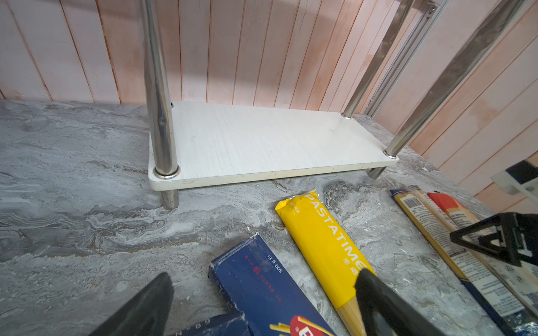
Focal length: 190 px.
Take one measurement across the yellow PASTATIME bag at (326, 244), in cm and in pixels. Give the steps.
Actual size ≈ 7.4 cm
Edge pixels: (305, 257), (346, 233)
Size in the image = √((346 − 305)² + (257 − 233)²) = 48 px
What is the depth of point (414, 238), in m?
0.36
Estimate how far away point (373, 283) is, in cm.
8.2
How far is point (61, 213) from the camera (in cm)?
23.6
